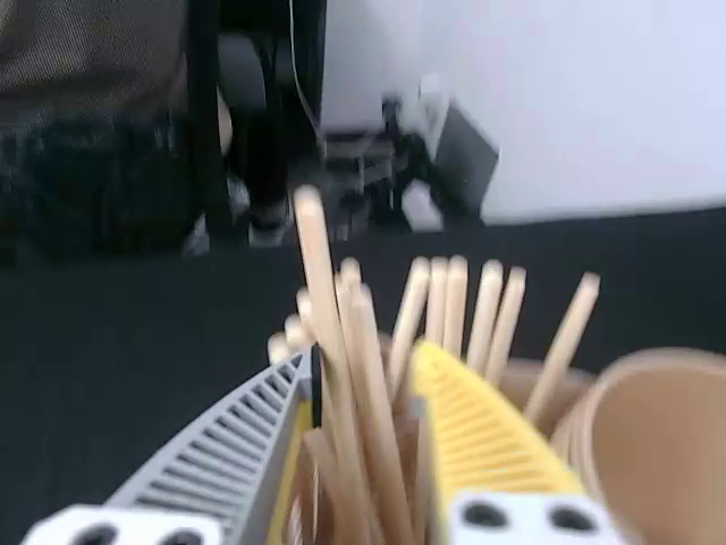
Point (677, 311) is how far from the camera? 0.402 m.
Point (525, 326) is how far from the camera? 0.377 m.
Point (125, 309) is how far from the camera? 0.357 m.
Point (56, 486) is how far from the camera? 0.274 m.
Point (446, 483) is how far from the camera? 0.084 m.
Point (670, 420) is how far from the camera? 0.166 m.
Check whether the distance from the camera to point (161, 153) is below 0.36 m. No.
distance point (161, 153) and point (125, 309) 0.368 m.
